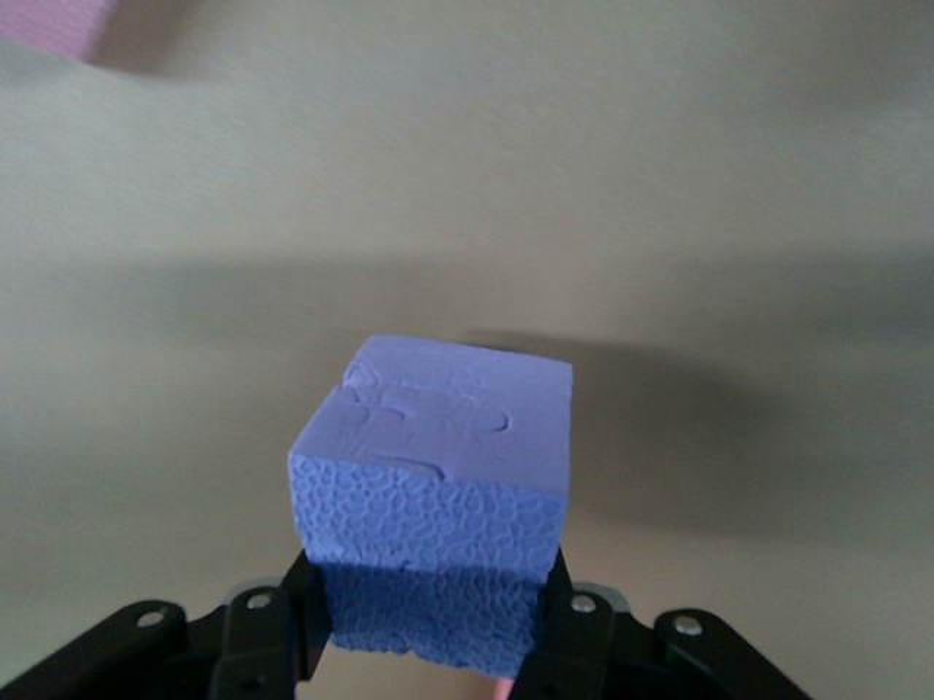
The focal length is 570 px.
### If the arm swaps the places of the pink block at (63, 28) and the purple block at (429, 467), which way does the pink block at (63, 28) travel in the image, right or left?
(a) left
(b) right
(b) right

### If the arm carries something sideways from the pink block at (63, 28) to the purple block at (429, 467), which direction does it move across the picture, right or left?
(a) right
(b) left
(a) right

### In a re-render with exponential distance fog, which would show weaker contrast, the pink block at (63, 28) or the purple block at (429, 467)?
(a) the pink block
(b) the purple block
(a) the pink block

